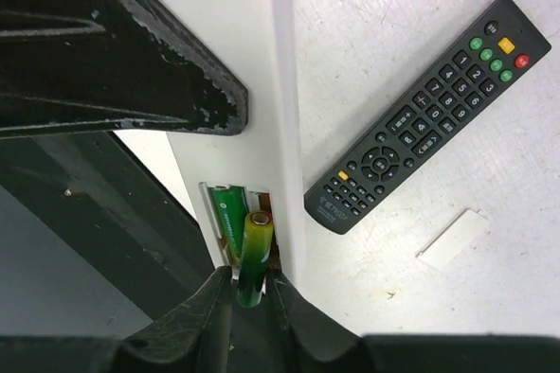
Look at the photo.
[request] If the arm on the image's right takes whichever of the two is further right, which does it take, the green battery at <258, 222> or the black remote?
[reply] the black remote
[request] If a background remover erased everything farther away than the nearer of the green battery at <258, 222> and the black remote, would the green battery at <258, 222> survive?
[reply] yes
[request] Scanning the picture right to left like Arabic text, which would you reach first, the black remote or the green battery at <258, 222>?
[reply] the black remote
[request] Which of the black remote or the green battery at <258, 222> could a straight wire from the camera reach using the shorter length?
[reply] the green battery
